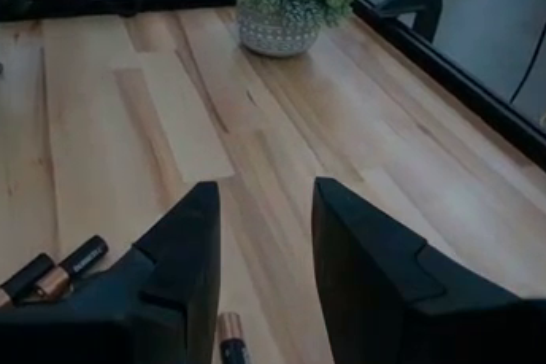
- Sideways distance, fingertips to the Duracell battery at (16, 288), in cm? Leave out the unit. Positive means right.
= -11.9
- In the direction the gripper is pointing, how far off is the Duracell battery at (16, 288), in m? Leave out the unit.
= 0.144
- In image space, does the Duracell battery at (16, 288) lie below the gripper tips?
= yes
